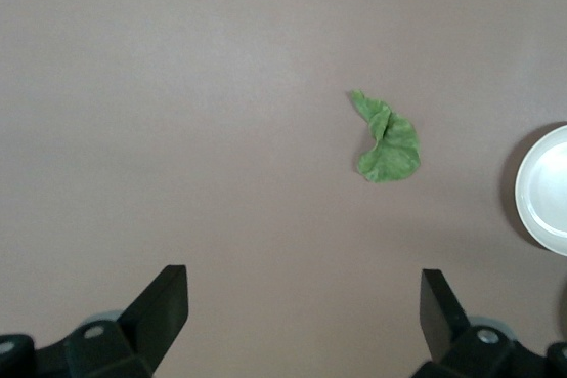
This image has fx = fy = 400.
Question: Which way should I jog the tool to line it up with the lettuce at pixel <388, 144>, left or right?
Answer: It's right for the lettuce at pixel <388, 144>.

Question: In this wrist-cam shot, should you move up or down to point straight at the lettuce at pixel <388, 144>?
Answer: Move the hand up.

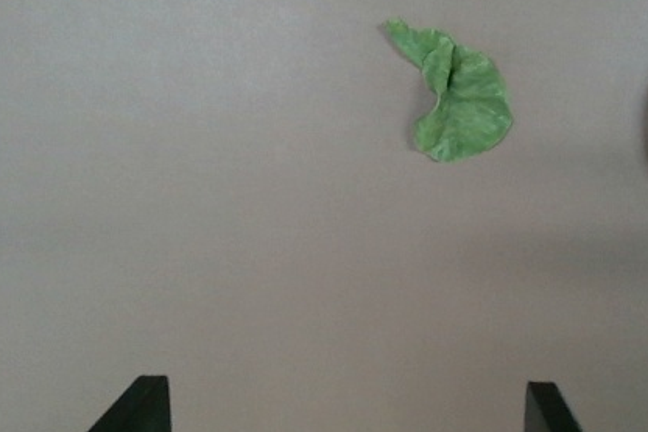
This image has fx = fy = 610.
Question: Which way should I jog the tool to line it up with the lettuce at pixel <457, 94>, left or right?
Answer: It's right for the lettuce at pixel <457, 94>.

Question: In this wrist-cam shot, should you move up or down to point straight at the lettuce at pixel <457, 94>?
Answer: Move the hand up.

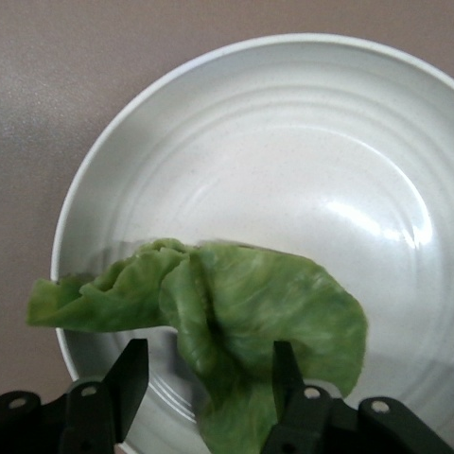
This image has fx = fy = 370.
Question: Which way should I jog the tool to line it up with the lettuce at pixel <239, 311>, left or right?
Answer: It's right for the lettuce at pixel <239, 311>.

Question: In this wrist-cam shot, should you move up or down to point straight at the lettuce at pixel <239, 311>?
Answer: Move the hand up.

